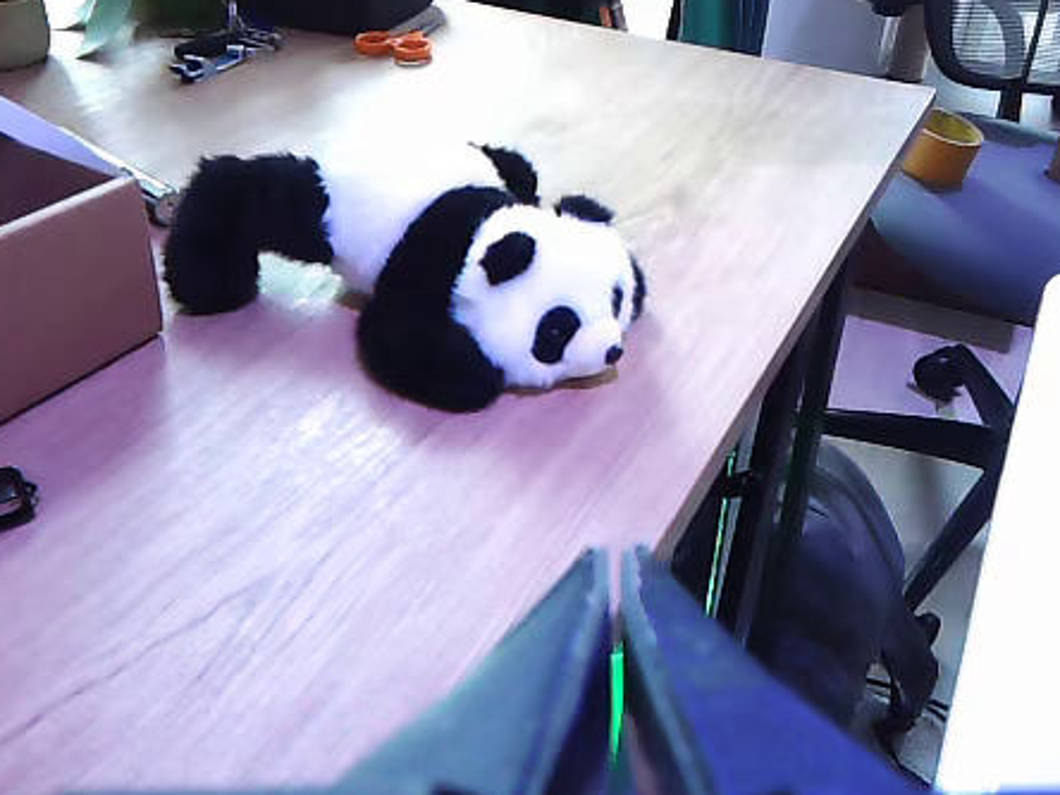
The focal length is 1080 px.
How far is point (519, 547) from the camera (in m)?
0.335
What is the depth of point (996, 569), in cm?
40.2
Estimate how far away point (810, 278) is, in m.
0.490
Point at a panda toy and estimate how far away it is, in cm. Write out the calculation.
Pixel: (495, 290)
Edge pixels: (196, 170), (623, 338)
Size in pixels = sqrt((623 - 196)^2 + (338 - 170)^2) = 459 px
True size: about 18.3 cm
Distance from the camera = focal length * true size / size in pixels = 1080 * 18.3 / 459 = 43.1 cm
